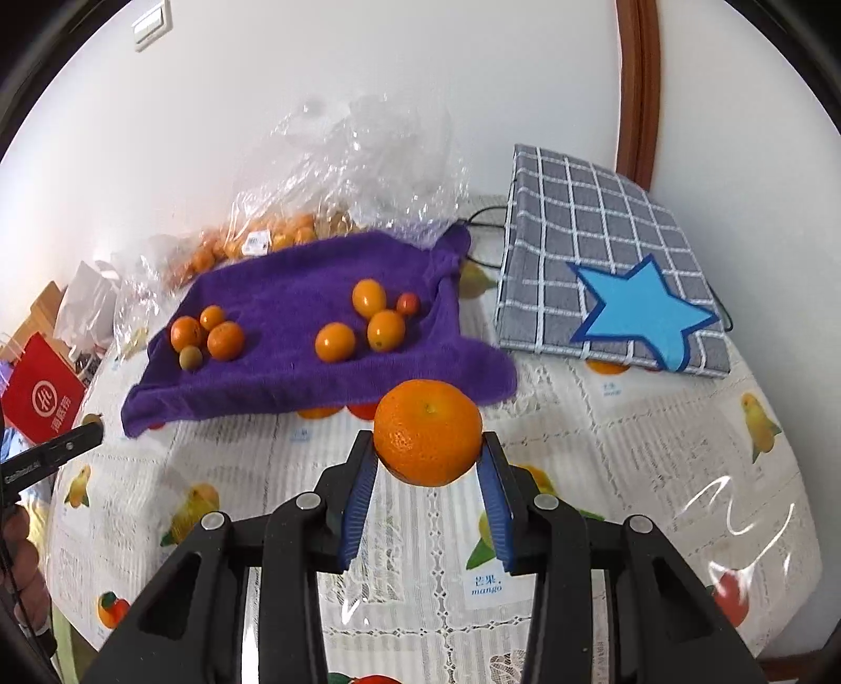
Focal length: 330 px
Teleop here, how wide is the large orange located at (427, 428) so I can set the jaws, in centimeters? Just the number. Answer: 3.7
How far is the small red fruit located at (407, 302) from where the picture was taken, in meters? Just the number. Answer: 0.284
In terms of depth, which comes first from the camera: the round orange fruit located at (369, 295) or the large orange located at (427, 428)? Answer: large orange
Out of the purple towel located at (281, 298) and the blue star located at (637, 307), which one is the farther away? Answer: purple towel
